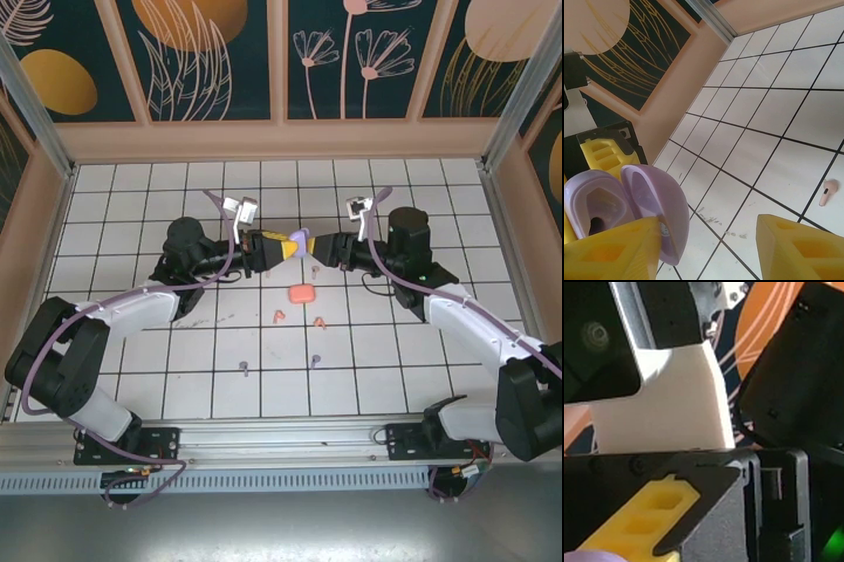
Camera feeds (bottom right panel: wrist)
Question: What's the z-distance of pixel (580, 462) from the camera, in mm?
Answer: 190 millimetres

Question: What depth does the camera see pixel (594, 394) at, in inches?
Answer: 7.0 inches

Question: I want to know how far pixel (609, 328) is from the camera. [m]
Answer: 0.166 metres

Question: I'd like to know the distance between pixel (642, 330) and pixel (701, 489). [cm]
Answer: 5.4 centimetres

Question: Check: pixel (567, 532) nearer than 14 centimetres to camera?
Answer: no

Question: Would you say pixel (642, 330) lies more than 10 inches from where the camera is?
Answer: no

